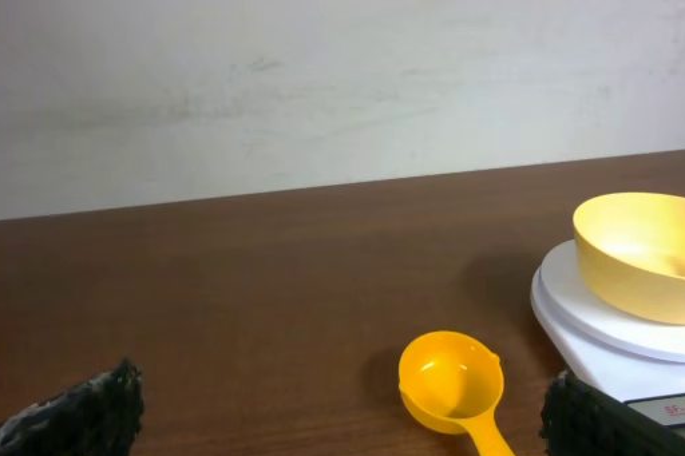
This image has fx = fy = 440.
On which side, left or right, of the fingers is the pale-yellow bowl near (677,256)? right
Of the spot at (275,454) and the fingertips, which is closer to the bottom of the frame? the spot at (275,454)
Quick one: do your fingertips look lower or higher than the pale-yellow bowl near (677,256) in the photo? lower
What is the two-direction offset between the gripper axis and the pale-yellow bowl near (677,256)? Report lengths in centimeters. right by 25.6; down by 8.6
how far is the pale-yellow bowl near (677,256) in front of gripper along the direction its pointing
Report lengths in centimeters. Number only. 22.7
